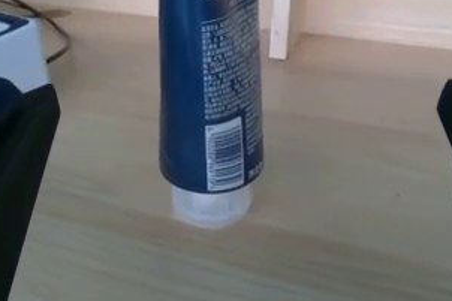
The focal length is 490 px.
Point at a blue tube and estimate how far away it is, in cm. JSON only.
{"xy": [210, 48], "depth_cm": 21.3}
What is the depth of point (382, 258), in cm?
24.9
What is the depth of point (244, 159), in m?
0.25
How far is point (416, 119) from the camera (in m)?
0.38
